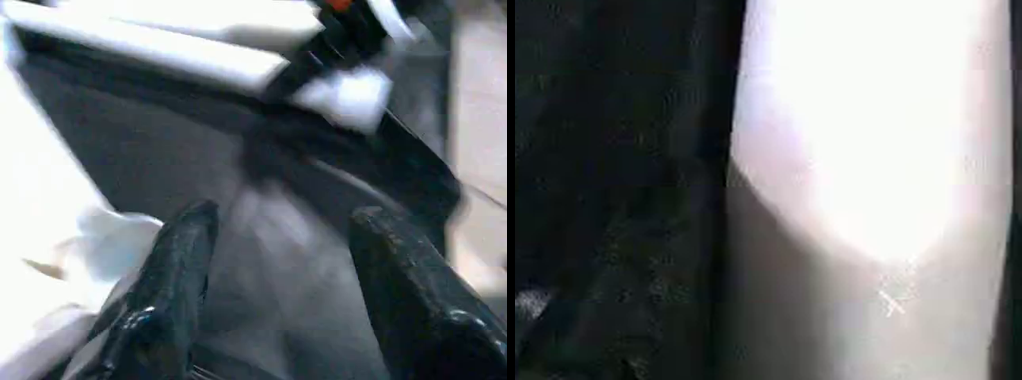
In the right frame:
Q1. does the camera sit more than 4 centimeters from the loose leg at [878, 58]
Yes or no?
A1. yes

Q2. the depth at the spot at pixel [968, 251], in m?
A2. 0.085 meters

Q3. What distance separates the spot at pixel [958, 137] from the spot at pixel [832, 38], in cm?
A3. 2.0 centimeters

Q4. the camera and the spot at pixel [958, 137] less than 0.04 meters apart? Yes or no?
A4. no

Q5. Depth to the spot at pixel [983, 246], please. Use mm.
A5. 86 millimeters

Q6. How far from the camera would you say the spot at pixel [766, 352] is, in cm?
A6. 8.6 centimeters

